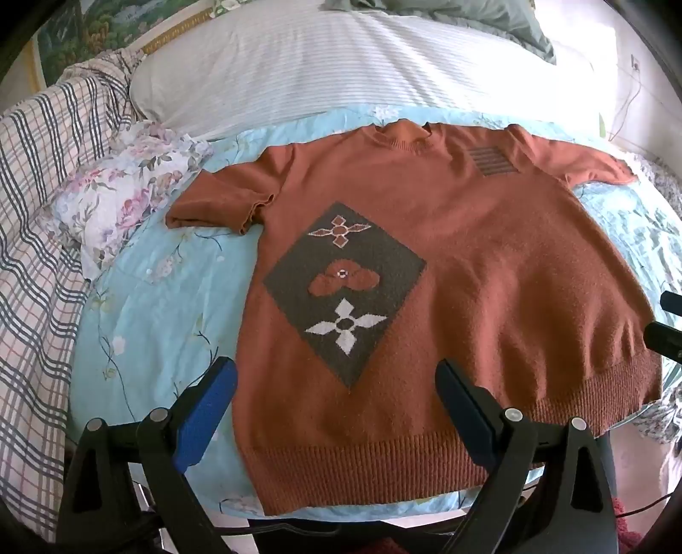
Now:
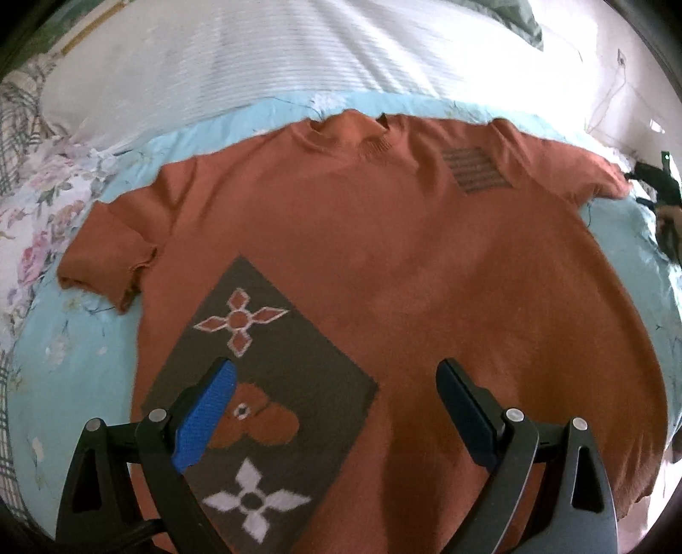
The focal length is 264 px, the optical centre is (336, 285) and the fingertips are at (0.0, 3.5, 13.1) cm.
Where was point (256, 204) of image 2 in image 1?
[343, 175]
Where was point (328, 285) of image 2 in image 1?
[395, 216]
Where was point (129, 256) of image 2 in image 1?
[247, 200]
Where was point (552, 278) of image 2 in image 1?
[540, 221]
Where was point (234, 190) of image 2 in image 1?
[326, 166]
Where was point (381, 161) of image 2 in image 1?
[426, 154]
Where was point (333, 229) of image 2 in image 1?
[396, 190]
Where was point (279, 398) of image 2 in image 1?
[367, 266]
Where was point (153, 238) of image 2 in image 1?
[265, 191]
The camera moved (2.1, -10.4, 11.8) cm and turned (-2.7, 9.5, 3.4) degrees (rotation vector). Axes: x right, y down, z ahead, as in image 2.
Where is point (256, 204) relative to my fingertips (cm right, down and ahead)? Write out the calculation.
Same point in image 1: (343, 175)
Lens distortion: too large to triangulate
Depth ≈ 25.5 cm
Right of the camera ≈ -8.2 cm
Down from the camera ≈ -8.3 cm
Offset = (right, down, depth) − fingertips = (-8.2, -8.3, 25.5) − (0.0, 3.5, 13.1) = (-8.2, -11.8, 12.4) cm
Is that point where the fingertips would close? no
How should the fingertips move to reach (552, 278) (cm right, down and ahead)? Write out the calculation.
Same point in image 1: (540, 221)
Lens distortion: too large to triangulate
Depth ≈ 17.6 cm
Right of the camera ≈ 19.3 cm
Down from the camera ≈ -0.6 cm
Offset = (right, down, depth) − fingertips = (19.3, -0.6, 17.6) − (0.0, 3.5, 13.1) = (19.3, -4.1, 4.5) cm
Is that point where the fingertips would close? no
